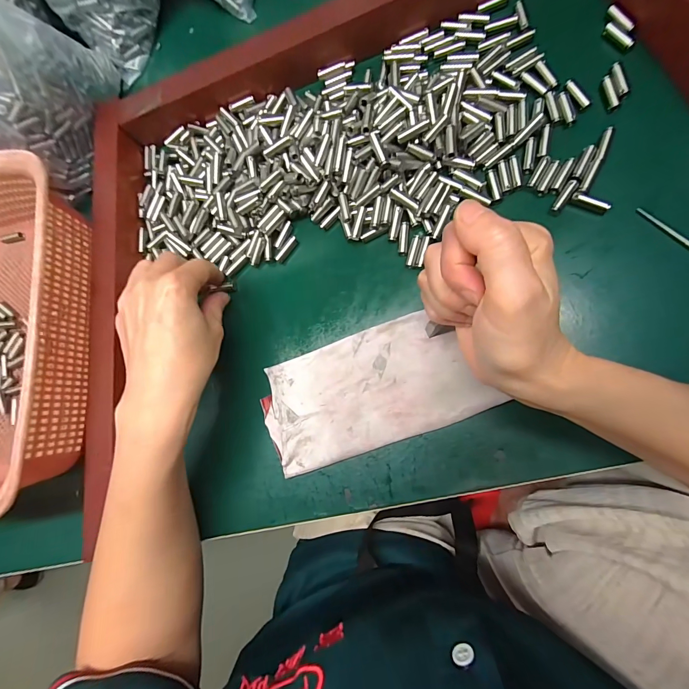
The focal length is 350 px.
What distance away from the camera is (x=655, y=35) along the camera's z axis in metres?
0.244

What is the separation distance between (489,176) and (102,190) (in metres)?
0.331

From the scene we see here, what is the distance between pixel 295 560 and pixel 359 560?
0.123 m

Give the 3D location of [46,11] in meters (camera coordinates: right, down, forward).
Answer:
(-0.301, -0.336, 0.350)

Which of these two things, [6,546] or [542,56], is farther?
[6,546]

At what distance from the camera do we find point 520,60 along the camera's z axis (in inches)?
10.43

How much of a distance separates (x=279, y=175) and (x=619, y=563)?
33.8 centimetres

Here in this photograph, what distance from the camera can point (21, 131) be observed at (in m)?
0.292

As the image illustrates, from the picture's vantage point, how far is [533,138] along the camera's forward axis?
256mm

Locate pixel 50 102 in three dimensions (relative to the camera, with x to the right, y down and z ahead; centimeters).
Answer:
(-24.6, -20.3, 29.1)

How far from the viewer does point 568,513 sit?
0.229m

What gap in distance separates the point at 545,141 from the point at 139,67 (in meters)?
0.412

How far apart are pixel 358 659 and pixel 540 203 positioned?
0.305 metres

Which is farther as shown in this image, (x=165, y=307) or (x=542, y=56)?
(x=542, y=56)

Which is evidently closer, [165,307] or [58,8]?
[165,307]

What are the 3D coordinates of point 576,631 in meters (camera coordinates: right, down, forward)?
(0.133, 0.165, 0.199)

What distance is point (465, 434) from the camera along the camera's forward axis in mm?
246

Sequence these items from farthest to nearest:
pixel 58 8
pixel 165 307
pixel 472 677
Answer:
1. pixel 58 8
2. pixel 165 307
3. pixel 472 677

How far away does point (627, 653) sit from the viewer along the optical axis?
173 millimetres

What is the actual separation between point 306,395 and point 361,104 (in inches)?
9.02

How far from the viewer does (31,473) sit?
0.255 m

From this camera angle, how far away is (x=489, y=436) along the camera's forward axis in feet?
0.791

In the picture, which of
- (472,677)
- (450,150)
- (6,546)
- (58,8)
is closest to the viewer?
(472,677)
